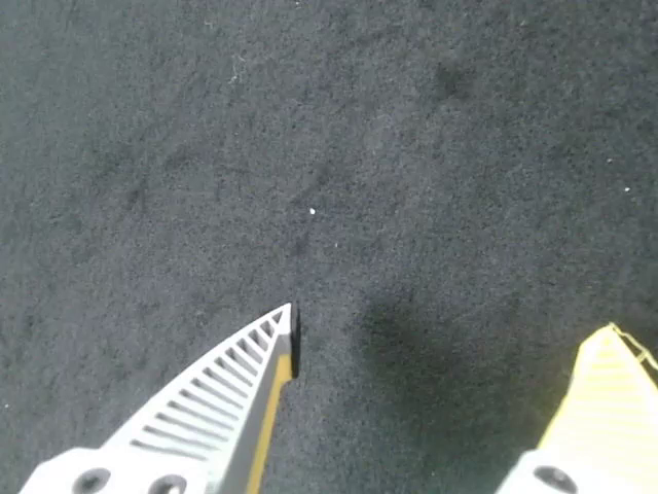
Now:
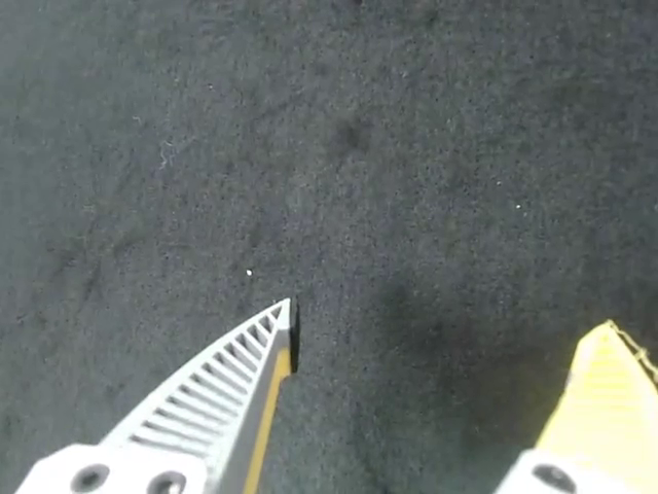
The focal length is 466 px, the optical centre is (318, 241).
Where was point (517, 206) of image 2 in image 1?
[626, 188]
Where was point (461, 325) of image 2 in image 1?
[539, 304]
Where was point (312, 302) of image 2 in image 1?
[377, 252]
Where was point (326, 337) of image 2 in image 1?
[387, 291]
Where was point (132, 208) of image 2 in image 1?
[190, 121]
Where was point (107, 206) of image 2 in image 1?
[163, 114]
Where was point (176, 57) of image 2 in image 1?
out of view
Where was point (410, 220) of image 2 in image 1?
[502, 184]
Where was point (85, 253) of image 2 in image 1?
[133, 161]
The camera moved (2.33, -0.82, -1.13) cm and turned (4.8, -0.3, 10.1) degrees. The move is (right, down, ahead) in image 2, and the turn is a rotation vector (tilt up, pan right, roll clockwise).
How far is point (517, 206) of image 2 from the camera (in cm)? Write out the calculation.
Match in image 1: (626, 188)
Lens distortion: small
With the camera's turn undone = (626, 188) rotated by (-4.8, 0.3, -10.1) degrees = (616, 174)
Parallax in x = 616 - 517 = 99 px
Pixels from centre = 616 - 318 = 298 px
Depth = (focal length * move right - pixels from centre * move ahead) / parallax = (466 * 2.33 - 298 * (-1.13)) / 99 = (1085.78 - (-336.74)) / 99 = 1422.52 / 99 = 14.4 cm
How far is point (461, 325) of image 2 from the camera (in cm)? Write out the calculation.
Match in image 1: (539, 304)
Lens distortion: small
With the camera's turn undone = (539, 304) rotated by (-4.8, 0.3, -10.1) degrees = (556, 303)
Parallax in x = 556 - 461 = 95 px
Pixels from centre = 556 - 318 = 238 px
Depth = (focal length * move right - pixels from centre * move ahead) / parallax = (466 * 2.33 - 238 * (-1.13)) / 95 = (1085.78 - (-268.94)) / 95 = 1354.72 / 95 = 14.3 cm
